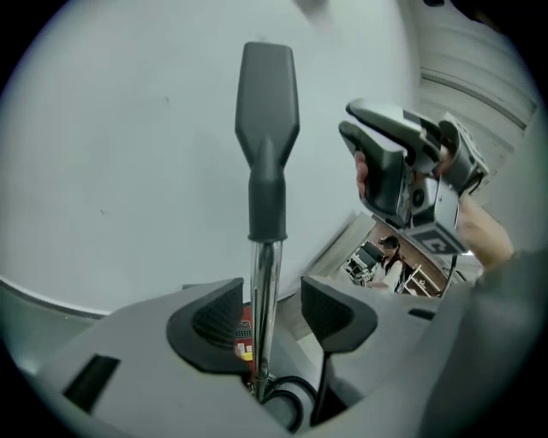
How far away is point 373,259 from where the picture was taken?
9.886 feet

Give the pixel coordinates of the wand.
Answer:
(265, 256)

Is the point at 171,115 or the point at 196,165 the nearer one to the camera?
the point at 171,115

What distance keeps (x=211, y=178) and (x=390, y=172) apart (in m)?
0.297

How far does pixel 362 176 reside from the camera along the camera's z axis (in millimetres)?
132

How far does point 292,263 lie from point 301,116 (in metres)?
0.744

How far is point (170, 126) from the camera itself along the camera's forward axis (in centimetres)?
15.0

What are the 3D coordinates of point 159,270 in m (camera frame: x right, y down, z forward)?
(-0.334, 0.154, 0.289)

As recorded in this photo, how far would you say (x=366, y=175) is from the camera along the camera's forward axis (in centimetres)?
13.0

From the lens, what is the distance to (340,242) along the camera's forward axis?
0.907 meters

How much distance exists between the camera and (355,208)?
89.7cm

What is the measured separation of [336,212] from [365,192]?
63.4 centimetres

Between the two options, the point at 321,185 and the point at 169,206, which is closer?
the point at 169,206

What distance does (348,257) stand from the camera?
0.846m

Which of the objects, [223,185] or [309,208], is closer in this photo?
[223,185]

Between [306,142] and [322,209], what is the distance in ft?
1.136

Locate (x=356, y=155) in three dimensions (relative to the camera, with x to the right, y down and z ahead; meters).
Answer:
(0.103, -0.079, 0.135)

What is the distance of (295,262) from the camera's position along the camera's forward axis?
80.0cm

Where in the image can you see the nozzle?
(269,94)
